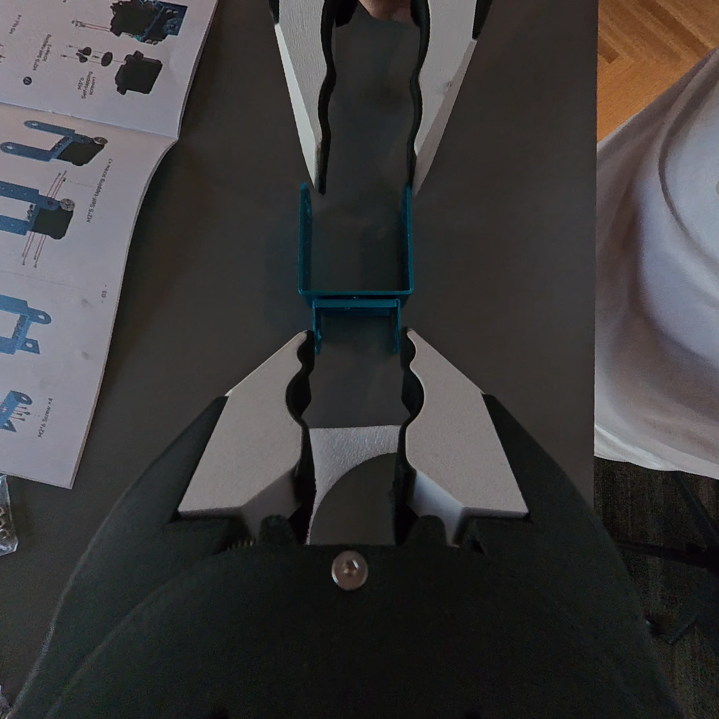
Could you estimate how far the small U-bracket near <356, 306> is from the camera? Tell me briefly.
Maybe 5.8 in.
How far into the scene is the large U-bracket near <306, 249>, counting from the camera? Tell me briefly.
6.3 in.
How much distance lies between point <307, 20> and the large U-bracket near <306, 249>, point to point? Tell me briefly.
About 3.5 in.
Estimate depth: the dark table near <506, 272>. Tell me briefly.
Somewhere near 6.8 in.
